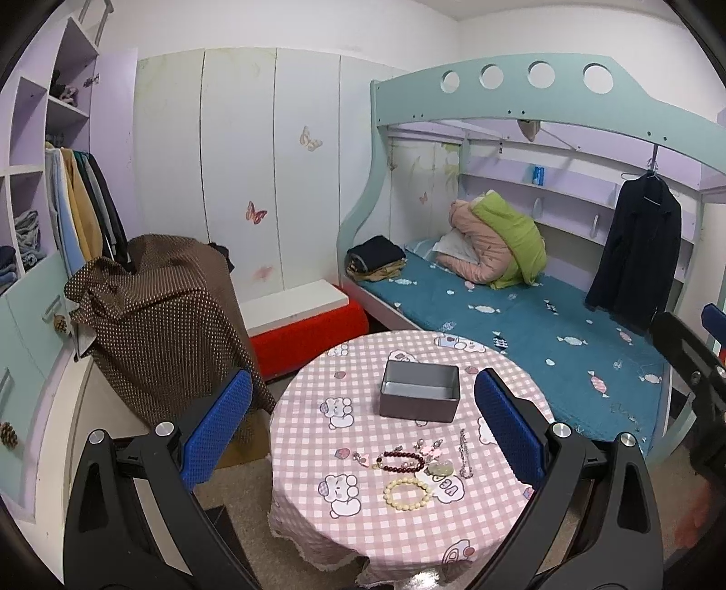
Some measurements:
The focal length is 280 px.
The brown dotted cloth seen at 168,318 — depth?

0.624 meters.

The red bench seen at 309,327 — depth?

1.394 meters.

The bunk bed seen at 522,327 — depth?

1.171 meters.

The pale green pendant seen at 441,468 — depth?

0.371 meters.

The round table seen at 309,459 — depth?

0.400 meters.

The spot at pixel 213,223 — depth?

1.263 meters.

